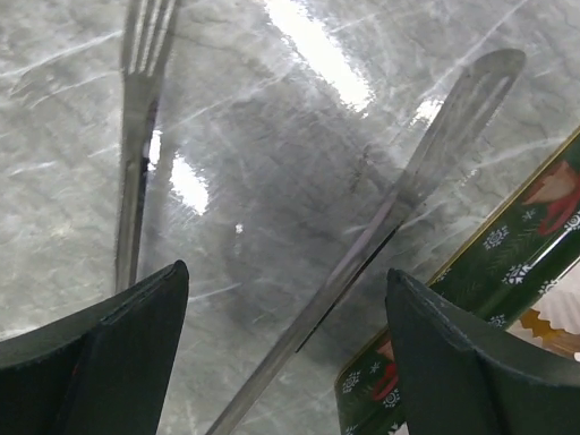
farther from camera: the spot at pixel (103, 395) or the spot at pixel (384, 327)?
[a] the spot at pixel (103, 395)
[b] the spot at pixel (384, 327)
b

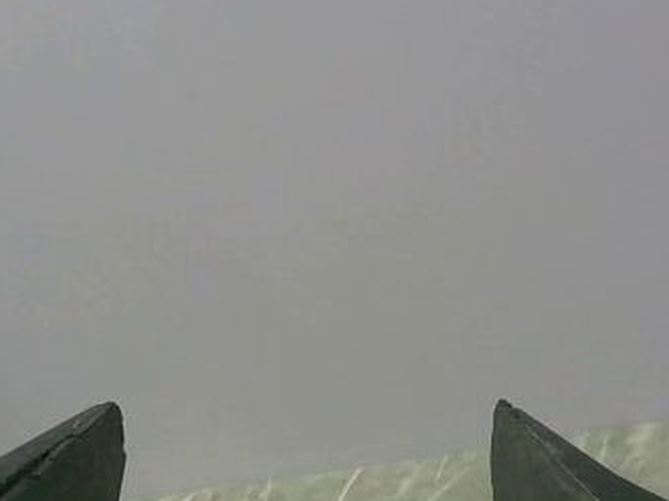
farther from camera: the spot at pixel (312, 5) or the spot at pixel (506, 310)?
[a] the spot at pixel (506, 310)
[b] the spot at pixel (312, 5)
a

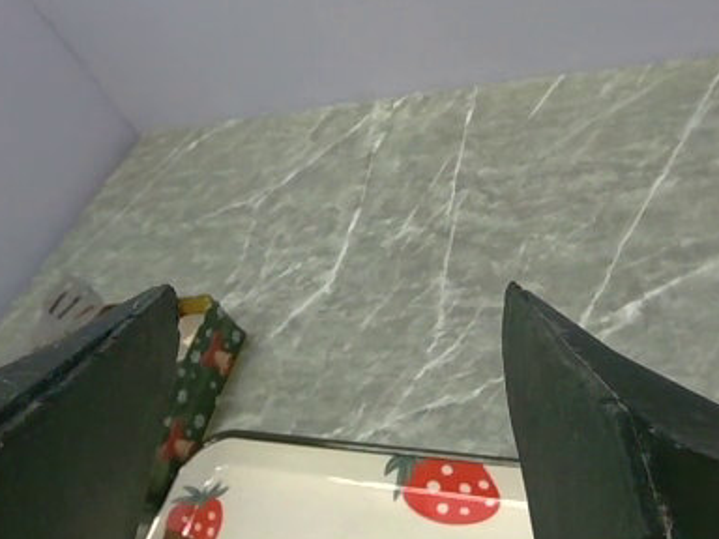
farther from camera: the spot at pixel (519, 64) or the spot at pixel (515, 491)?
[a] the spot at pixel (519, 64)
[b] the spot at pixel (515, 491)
a

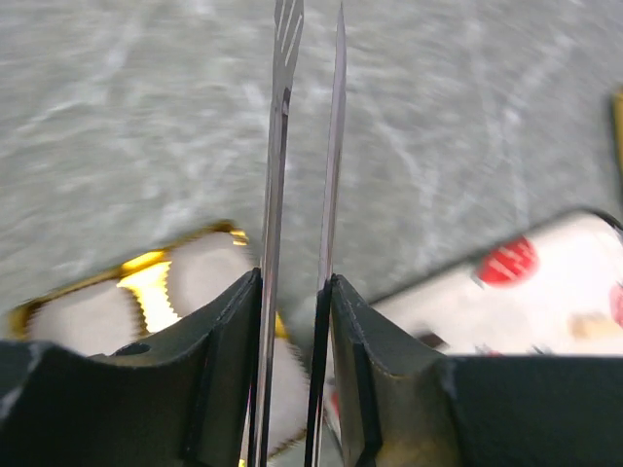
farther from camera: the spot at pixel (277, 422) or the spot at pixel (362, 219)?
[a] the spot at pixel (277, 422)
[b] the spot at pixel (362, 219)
b

